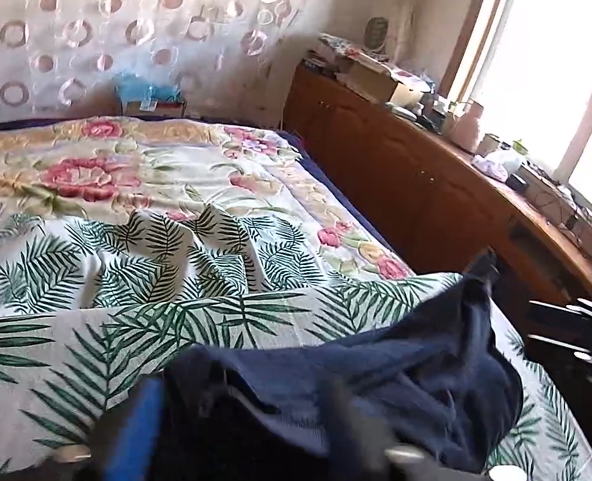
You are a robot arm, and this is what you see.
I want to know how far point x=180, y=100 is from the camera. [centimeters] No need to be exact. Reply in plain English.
The camera sees point x=180, y=100 at a depth of 169 centimeters.
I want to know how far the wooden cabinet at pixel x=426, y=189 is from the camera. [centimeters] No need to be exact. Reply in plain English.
The camera sees the wooden cabinet at pixel x=426, y=189 at a depth of 146 centimeters.
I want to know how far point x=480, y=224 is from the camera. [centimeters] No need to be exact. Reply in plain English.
The camera sees point x=480, y=224 at a depth of 127 centimeters.
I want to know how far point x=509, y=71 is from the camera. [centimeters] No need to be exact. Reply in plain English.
The camera sees point x=509, y=71 at a depth of 153 centimeters.
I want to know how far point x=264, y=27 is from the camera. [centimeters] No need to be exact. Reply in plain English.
The camera sees point x=264, y=27 at a depth of 176 centimeters.
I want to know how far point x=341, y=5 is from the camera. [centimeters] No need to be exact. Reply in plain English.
The camera sees point x=341, y=5 at a depth of 191 centimeters.
